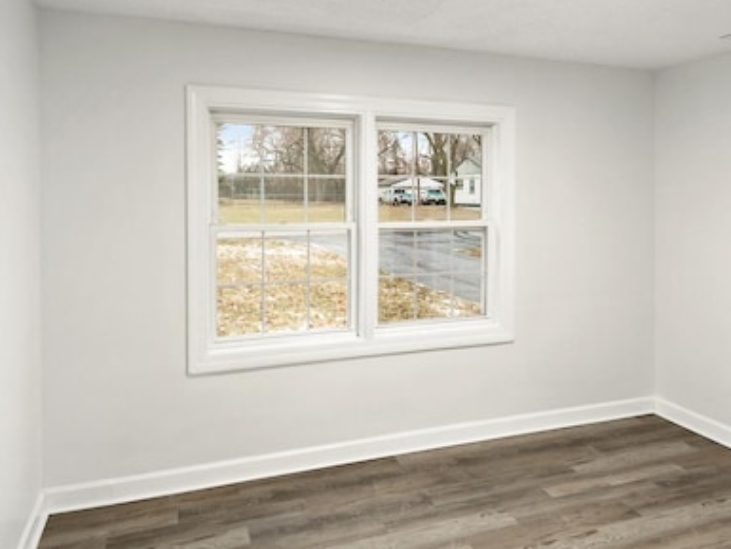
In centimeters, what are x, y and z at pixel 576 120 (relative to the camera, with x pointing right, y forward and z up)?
(143, 397, 104)

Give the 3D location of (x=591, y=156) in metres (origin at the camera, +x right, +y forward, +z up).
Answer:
(1.56, 4.04, 0.81)

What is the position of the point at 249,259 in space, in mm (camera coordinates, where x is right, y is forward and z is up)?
(-662, 3524, 92)

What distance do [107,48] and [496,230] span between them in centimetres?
247

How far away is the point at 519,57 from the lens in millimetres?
3793

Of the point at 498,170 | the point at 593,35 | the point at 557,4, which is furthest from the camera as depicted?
the point at 498,170

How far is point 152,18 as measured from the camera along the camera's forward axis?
3.09m

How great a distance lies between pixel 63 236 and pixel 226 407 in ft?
4.00

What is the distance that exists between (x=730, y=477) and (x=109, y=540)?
326cm

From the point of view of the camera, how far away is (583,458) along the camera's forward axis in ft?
11.8

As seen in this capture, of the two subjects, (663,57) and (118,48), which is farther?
(663,57)

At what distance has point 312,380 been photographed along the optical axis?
354 cm

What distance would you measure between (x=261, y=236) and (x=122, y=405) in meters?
1.15

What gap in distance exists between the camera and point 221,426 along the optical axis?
133 inches

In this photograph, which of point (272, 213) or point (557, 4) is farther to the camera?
point (272, 213)

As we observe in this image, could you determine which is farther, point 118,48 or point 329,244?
point 329,244

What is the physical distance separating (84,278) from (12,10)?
49.2 inches

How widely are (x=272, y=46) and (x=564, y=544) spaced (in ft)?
9.53

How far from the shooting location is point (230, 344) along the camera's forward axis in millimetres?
3469

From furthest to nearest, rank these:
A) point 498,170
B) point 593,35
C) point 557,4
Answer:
point 498,170, point 593,35, point 557,4

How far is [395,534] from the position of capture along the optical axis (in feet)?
9.34

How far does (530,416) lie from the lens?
403 cm

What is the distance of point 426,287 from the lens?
394 centimetres
